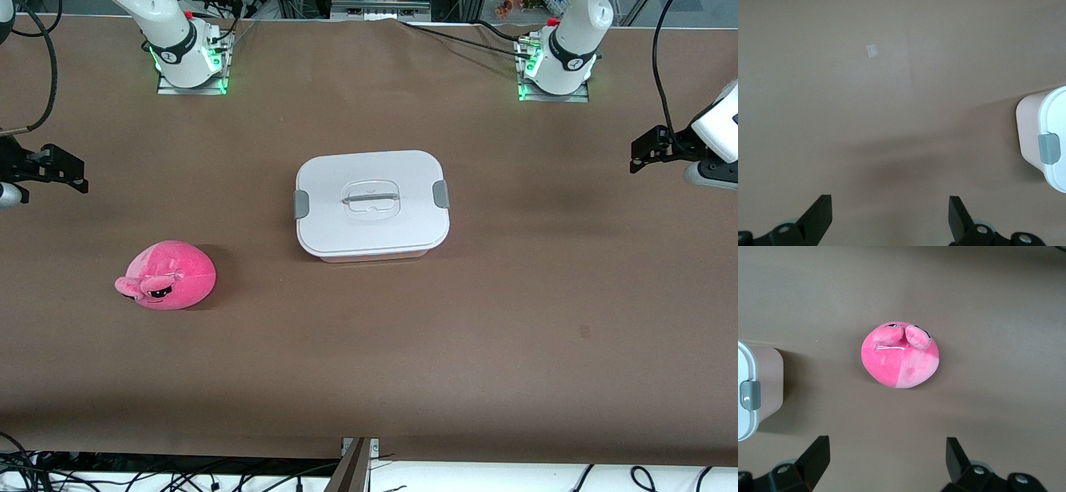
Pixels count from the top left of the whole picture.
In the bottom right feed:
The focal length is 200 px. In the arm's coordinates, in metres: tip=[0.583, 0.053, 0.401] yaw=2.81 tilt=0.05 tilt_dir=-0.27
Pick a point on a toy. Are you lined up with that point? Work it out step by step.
Toy: at (900, 355)
Going straight down, the gripper lands at: (904, 381)
Gap right in the picture ≈ -0.005 m
Gap up in the picture ≈ 0.058 m
Picture right, in the arm's axes = (cos(yaw), sin(yaw)) = (cos(2.81), sin(2.81)) = (-0.946, 0.326)
Picture up, in the arm's axes = (-sin(yaw), cos(yaw)) = (-0.326, -0.946)
Move = gap right · picture right + gap up · picture up = -0.005 · (-0.946, 0.326) + 0.058 · (-0.326, -0.946) = (-0.014, -0.056) m
New position = tip + move = (0.583, 0.053) + (-0.014, -0.056) = (0.569, -0.003) m
Distance to move = √((-0.014)² + (-0.056)²) = 0.058 m
Lined up (within 0.02 m)? 0.058 ≥ 0.02, so no
